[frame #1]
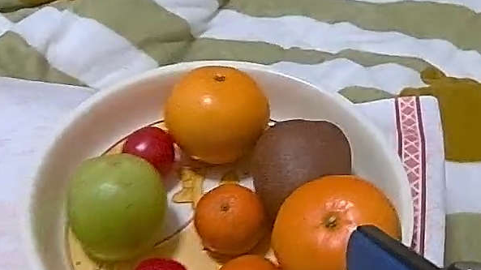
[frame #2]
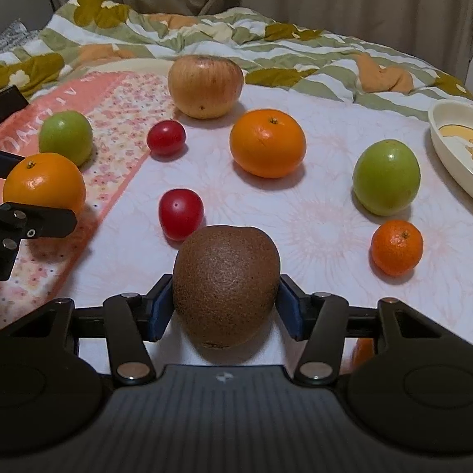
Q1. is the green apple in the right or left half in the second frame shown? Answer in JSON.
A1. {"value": "right"}

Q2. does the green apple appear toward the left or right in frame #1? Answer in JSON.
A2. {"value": "left"}

